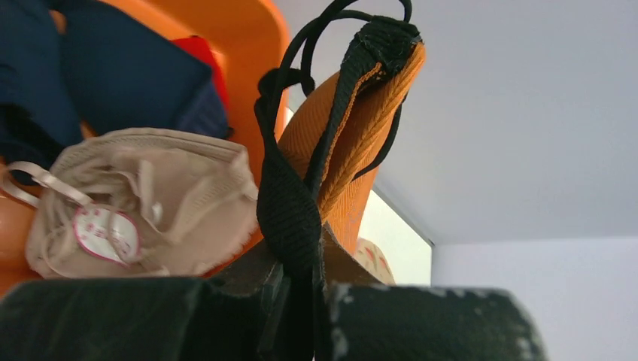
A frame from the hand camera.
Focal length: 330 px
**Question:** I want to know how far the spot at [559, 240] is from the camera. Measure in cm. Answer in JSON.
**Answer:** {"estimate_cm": 84.2}

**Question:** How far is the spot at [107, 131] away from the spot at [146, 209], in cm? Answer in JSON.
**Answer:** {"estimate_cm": 10.6}

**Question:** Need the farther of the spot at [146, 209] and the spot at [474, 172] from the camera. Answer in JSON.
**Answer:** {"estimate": "spot at [474, 172]"}

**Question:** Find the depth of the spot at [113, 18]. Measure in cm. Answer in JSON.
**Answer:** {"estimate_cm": 31.9}

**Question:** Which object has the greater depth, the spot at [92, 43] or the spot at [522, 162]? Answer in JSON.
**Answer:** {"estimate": "spot at [522, 162]"}

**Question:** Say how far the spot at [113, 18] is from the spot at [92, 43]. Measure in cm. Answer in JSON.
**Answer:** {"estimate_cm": 3.6}

